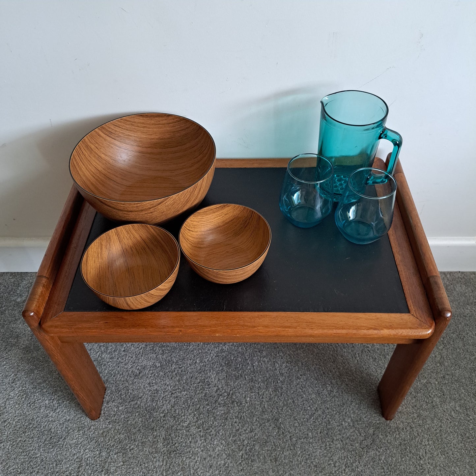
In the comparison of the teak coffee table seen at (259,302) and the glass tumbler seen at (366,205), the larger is the teak coffee table.
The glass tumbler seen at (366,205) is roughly 3 inches across.
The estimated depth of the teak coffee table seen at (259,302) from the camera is 37 inches.
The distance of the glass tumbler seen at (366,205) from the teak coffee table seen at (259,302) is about 9 inches.
